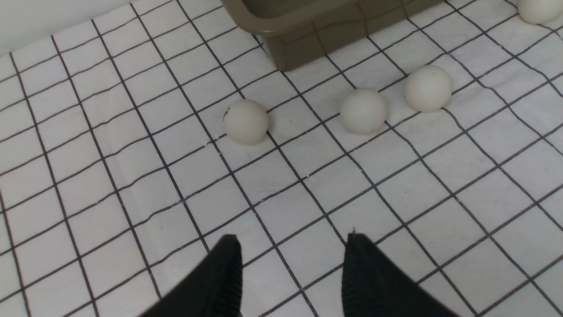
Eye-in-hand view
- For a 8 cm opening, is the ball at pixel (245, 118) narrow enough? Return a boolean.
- True
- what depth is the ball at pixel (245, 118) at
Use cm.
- Depth: 33.6 cm.
